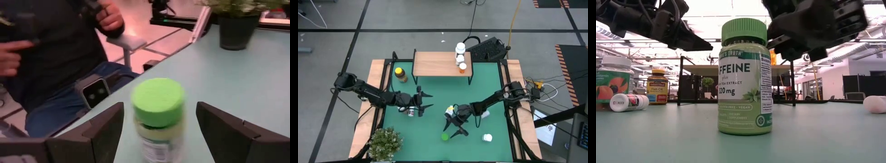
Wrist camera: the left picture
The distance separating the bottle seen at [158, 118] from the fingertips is 8 mm.
